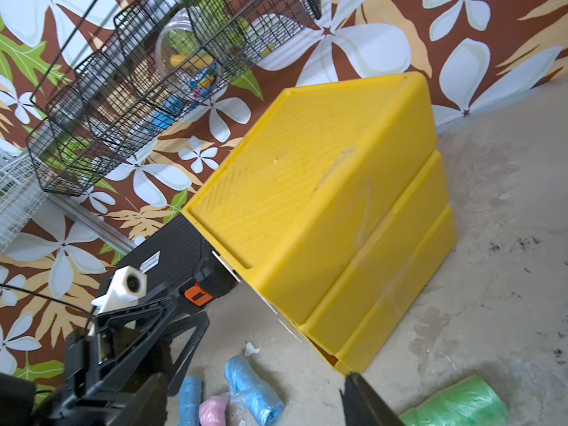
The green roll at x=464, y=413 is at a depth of 22.9 cm.
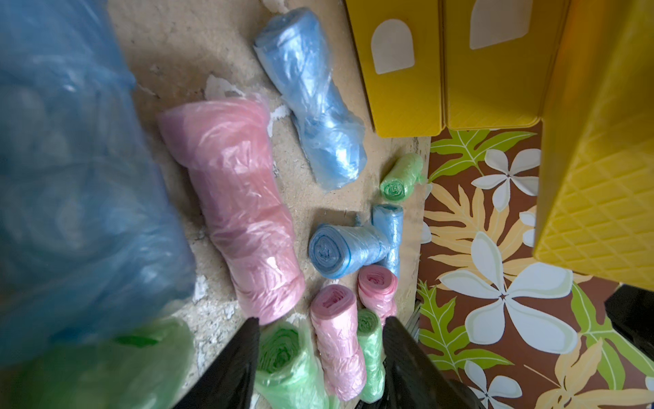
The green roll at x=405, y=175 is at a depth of 30.6 cm.
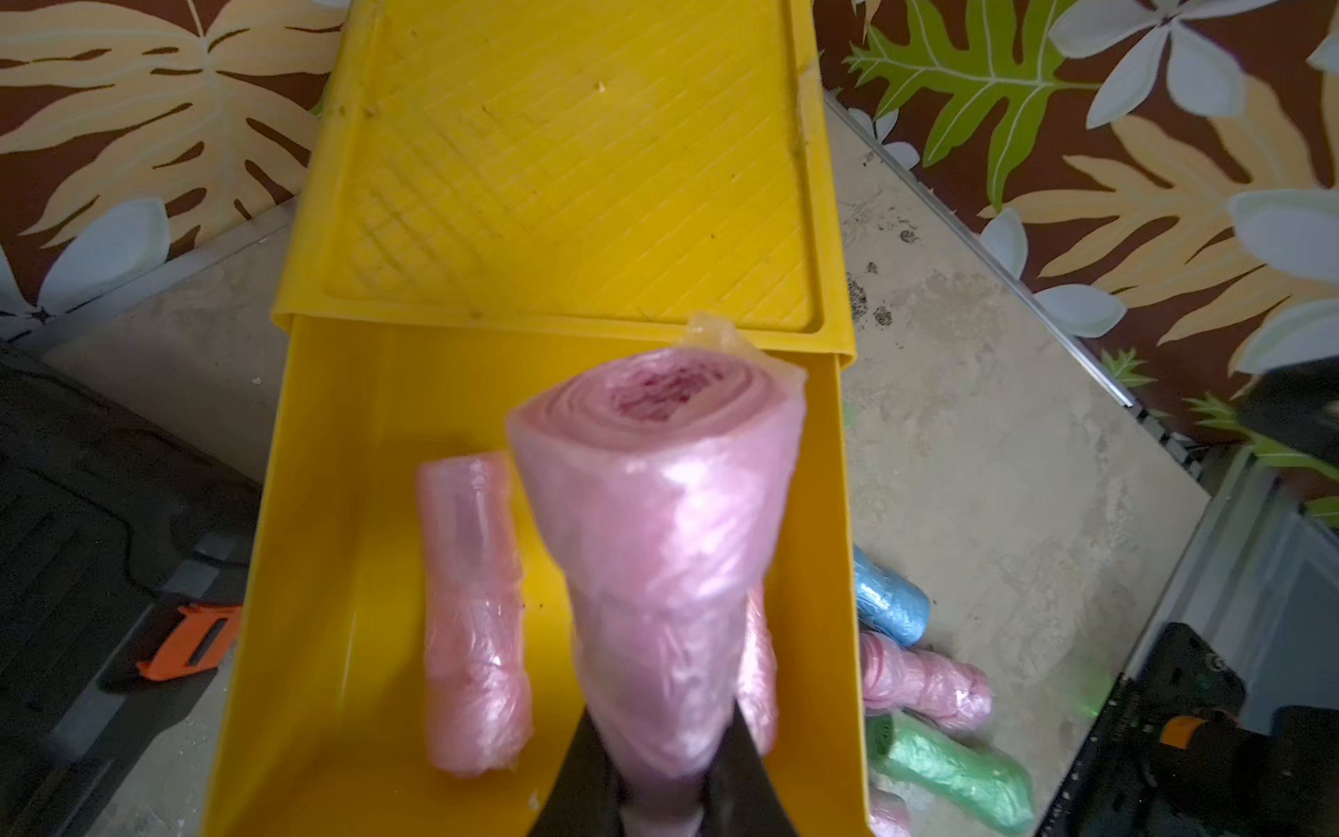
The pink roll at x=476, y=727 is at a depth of 15.6 cm.
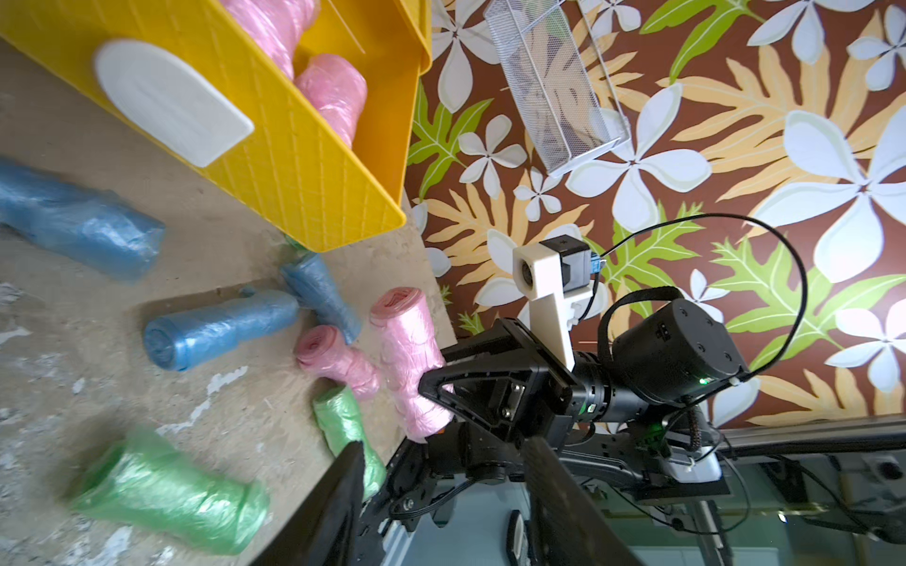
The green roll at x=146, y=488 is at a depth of 17.8 cm.
